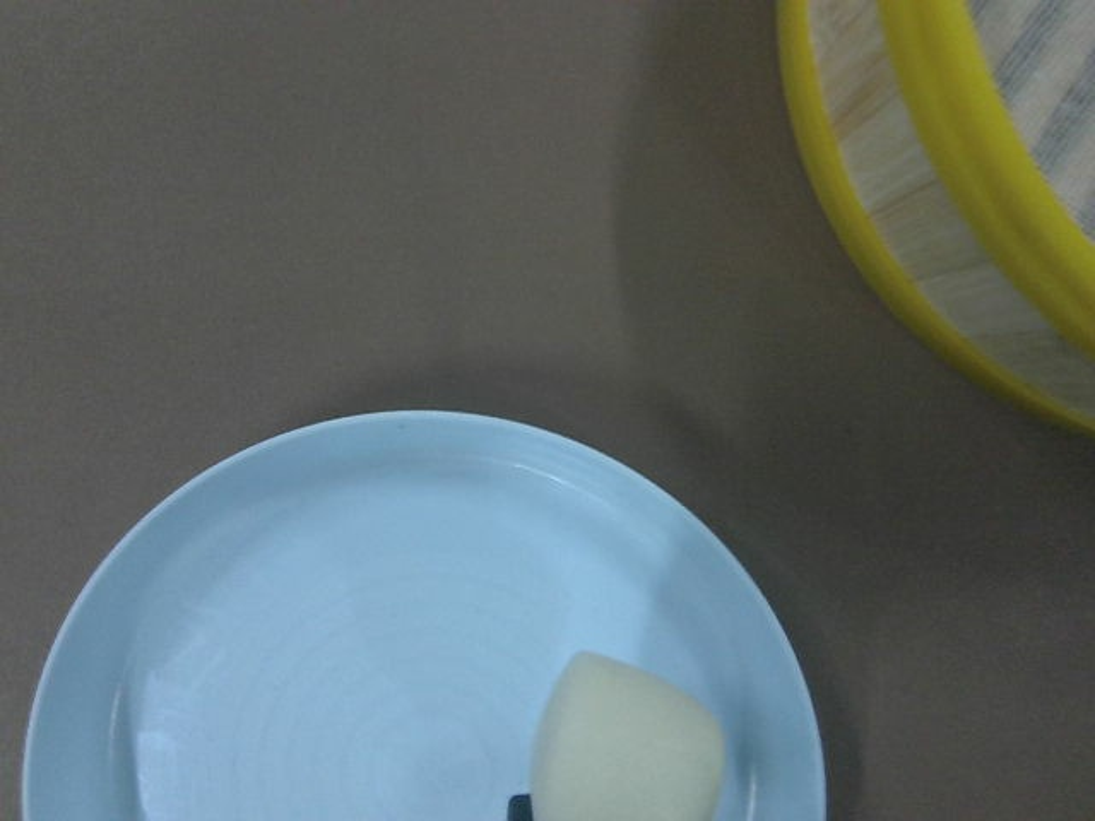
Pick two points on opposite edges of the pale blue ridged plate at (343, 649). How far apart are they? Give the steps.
True size ≈ 15.9 cm
Edge pixels: (67, 615), (774, 615)
Apparent size = 774 - 67 = 707 px
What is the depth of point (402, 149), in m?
0.20
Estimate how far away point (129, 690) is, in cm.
19.6
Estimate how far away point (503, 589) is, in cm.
19.7
